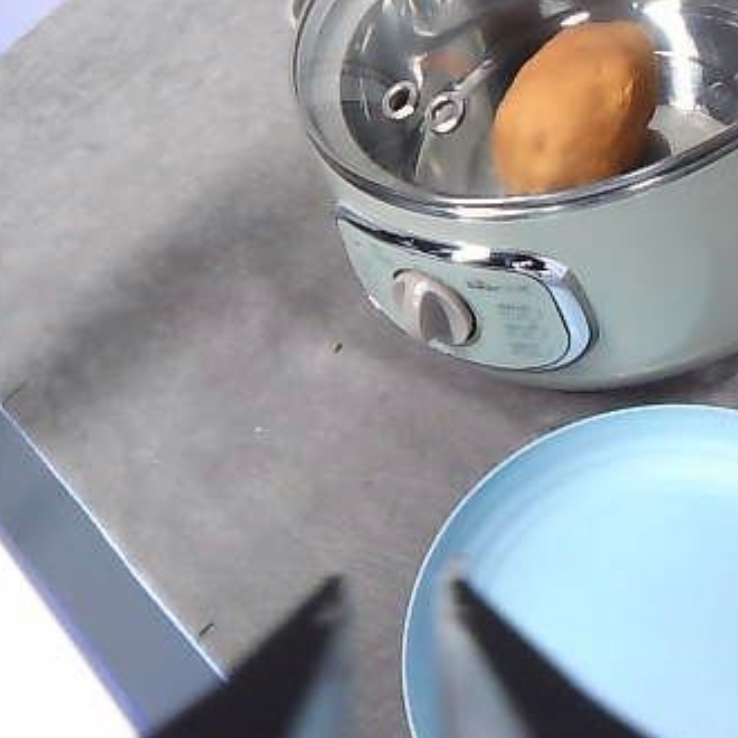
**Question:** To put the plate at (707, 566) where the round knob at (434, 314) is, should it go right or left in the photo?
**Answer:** Left

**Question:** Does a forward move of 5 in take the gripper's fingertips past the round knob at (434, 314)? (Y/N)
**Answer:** N

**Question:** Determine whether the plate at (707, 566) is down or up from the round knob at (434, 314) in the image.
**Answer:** Down

